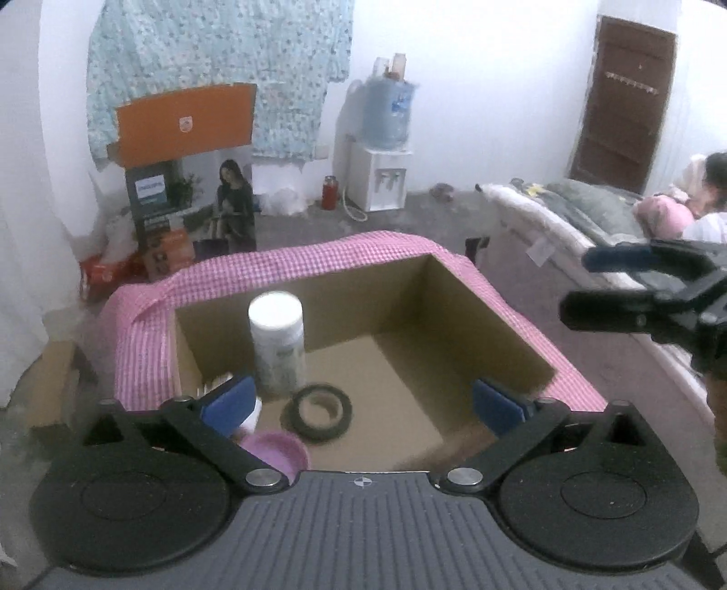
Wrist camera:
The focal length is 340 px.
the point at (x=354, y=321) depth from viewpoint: 397mm
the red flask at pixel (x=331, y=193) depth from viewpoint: 1656mm
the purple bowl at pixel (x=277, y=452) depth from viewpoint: 279mm
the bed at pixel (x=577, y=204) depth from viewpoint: 745mm
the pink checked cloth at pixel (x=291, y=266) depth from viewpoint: 495mm
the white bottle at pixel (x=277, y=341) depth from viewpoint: 285mm
